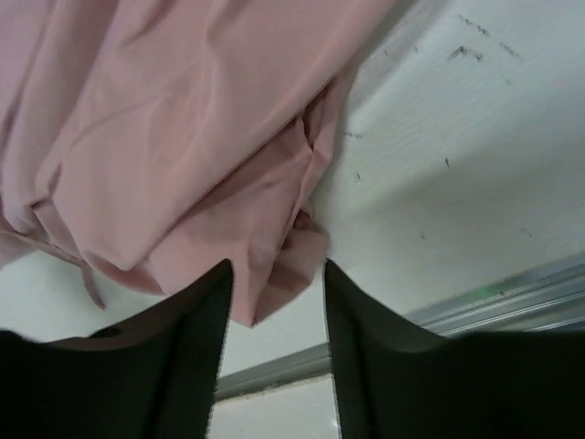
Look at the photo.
Find the depth of the trousers near (164, 137). Give it in centimetres. Roughly is fine. Answer in JSON.
Answer:
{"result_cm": 20}
Tell me the distance from the camera to the spot at (188, 212). Give it in centimetres. Roughly is fine. Answer in JSON.
Answer:
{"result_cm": 21}
Distance of the spot at (542, 182) from the lens (centimetres)? Roughly is fine. Answer in JSON.
Answer:
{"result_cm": 18}
How far back is the spot at (140, 252) relative to the spot at (374, 312), as seen by the camera (centimetres)? Roughly is fine. Answer in JSON.
Answer:
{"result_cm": 14}
Measure the spot at (542, 182) to the trousers near (164, 137), straight line. Give it in centimetres. Roughly is fine. Answer in JSON.
Answer:
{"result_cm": 20}
Compute the depth of the spot at (417, 231) in camera coordinates. Give it in centimetres. Roughly is fine. Answer in JSON.
Answer:
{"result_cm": 22}
The spot at (394, 333) — depth (centimetres)? Roughly is fine. Answer in JSON.
Answer:
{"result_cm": 8}
What's the camera's distance to the spot at (210, 191) (centimetres)? Roughly is fine. Answer in JSON.
Answer:
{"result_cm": 21}
